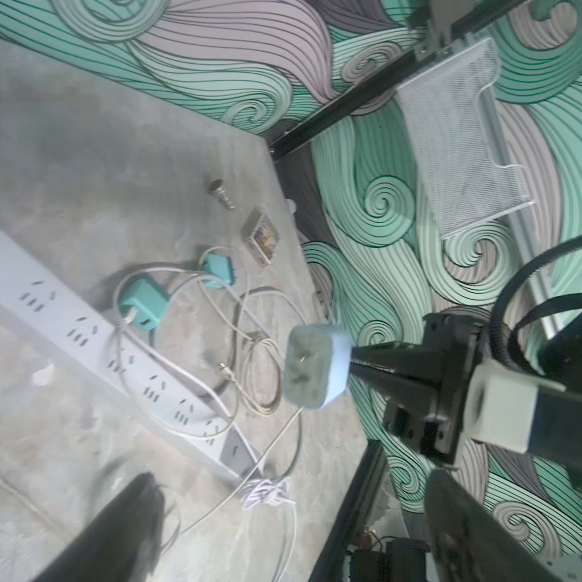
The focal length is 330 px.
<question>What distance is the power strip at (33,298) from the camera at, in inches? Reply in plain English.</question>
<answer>Around 10.5 in.</answer>
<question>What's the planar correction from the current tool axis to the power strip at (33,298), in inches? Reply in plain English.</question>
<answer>It's 8.3 in left and 1.3 in down.</answer>
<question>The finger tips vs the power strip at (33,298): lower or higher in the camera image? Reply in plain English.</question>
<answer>The finger tips are lower in the camera image.</answer>
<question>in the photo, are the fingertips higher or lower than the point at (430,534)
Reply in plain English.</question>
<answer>In the photo, the fingertips appear higher than the point at (430,534).</answer>
